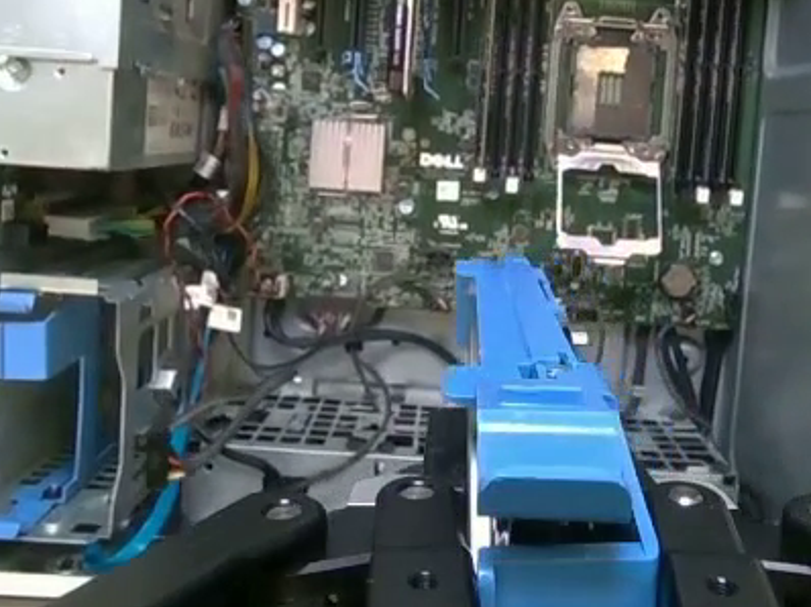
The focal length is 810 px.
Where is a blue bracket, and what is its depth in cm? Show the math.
Pixel: (553, 463)
Opposite edges: (476, 469), (627, 443)
Apparent size = sqrt((627 - 476)^2 + (469 - 443)^2) = 153 px
True size: about 2.1 cm
Distance from the camera = focal length * true size / apparent size = 810 * 2.1 / 153 = 11.1 cm
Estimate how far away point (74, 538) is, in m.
0.374
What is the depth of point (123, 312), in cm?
37.3
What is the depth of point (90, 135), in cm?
35.0
